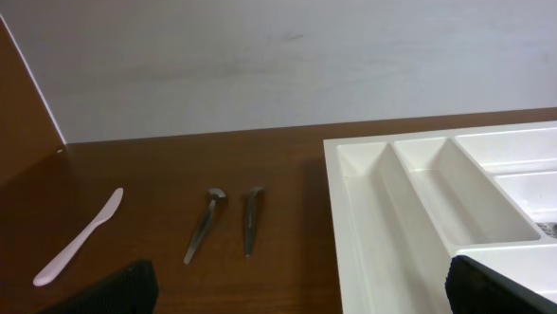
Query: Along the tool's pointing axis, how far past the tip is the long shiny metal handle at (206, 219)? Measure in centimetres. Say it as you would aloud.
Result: Twenty-five centimetres.
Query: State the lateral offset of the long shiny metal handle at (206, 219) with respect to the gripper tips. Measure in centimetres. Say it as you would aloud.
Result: Left twelve centimetres.
